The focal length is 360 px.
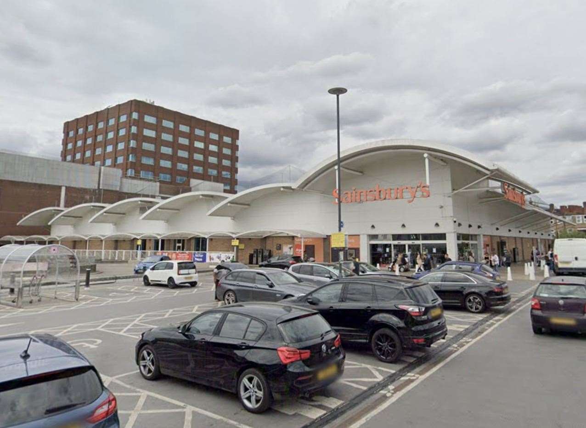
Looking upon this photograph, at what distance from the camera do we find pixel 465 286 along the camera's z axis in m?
12.4

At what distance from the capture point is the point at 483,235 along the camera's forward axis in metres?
32.3

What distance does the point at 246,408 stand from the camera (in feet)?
15.8

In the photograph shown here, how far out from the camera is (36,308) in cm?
1432

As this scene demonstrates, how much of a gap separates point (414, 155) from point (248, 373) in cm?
2545

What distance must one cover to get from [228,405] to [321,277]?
10.2 meters

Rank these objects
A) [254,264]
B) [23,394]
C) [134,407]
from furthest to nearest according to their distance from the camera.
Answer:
[254,264]
[134,407]
[23,394]

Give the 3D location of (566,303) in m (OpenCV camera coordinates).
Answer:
(6.45, 2.12, 8.48)

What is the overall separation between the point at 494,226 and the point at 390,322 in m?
34.1

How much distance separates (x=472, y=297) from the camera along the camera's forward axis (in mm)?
12273

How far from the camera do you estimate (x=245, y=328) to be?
5.17 metres

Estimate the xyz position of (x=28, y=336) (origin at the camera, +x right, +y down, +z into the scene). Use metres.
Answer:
(-2.86, 1.32, 3.90)

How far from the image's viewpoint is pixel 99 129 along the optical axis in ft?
250

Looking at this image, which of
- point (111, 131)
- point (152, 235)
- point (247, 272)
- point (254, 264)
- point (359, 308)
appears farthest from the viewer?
point (111, 131)

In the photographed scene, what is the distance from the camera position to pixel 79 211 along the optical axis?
2101 inches

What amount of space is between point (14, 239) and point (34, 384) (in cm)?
6707

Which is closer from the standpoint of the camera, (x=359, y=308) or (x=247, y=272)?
(x=359, y=308)

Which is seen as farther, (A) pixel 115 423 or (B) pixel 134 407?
(B) pixel 134 407

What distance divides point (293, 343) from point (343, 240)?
346 inches

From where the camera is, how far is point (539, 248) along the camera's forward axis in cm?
5441

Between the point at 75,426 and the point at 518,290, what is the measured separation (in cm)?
1956

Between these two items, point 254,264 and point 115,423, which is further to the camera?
point 254,264

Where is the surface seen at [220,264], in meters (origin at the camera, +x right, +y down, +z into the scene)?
(-4.14, 2.90, 20.48)
